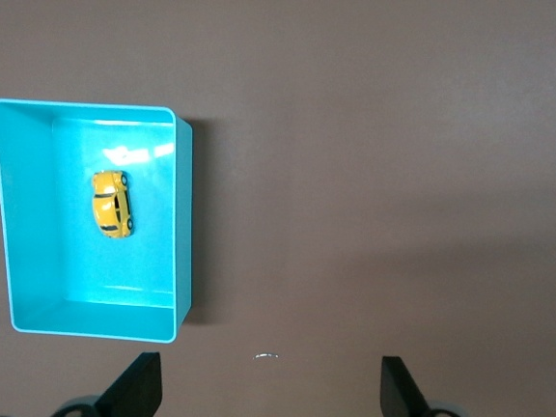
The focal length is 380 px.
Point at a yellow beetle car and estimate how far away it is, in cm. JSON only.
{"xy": [111, 198], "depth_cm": 55.8}
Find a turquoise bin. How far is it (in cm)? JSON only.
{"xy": [78, 282], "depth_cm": 62.2}
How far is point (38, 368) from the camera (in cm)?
65.4
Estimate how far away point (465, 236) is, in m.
0.587
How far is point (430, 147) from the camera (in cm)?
56.4
